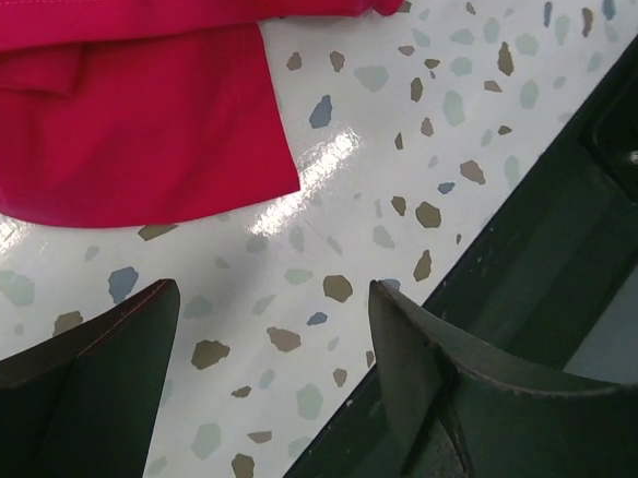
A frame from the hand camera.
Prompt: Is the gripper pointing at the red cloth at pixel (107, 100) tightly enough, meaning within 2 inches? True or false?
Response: False.

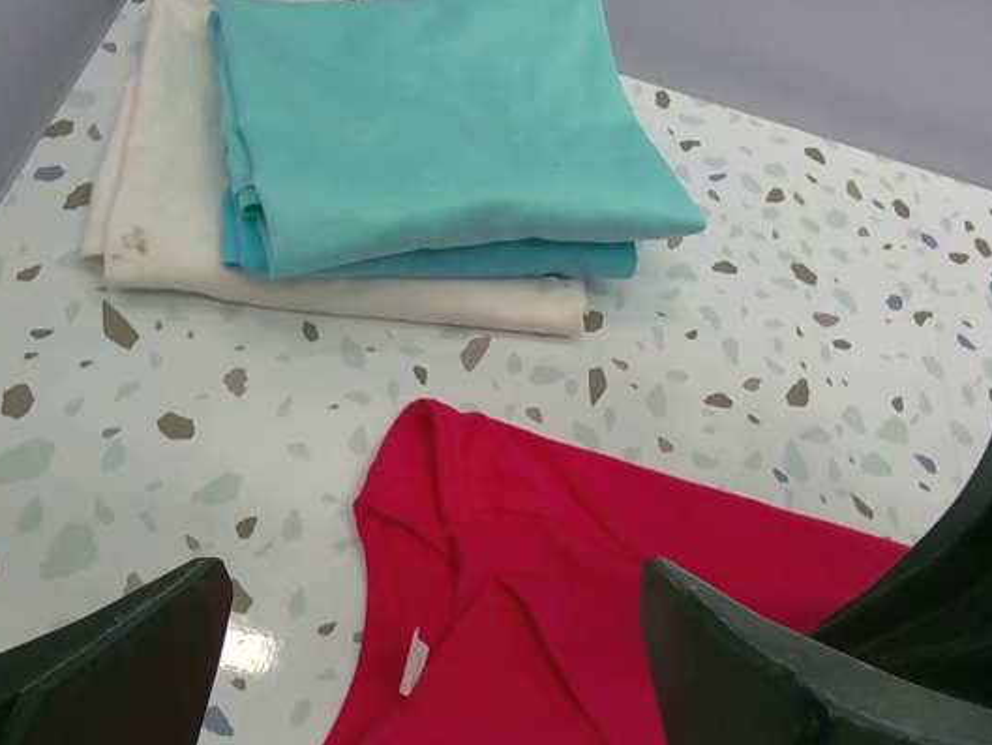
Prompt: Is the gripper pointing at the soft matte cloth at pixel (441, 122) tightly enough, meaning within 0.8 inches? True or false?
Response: False.

